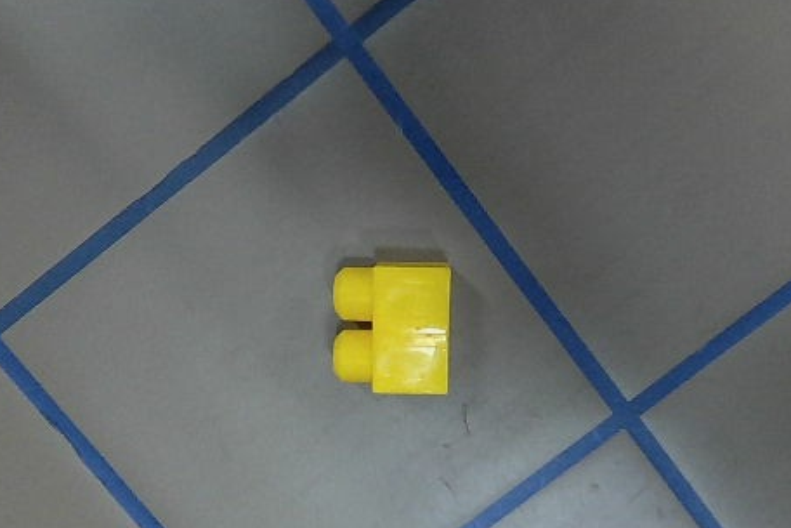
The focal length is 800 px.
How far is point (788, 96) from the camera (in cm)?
40.5
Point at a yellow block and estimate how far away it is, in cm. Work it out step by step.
Pixel: (401, 299)
Endpoints: (392, 264), (392, 393)
Span in the image = 393 - 264 = 129 px
True span ≈ 6.2 cm
Depth = focal length × true span / span in the image = 800 × 6.2 / 129 = 38.4 cm
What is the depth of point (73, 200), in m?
0.404
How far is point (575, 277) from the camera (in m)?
0.418
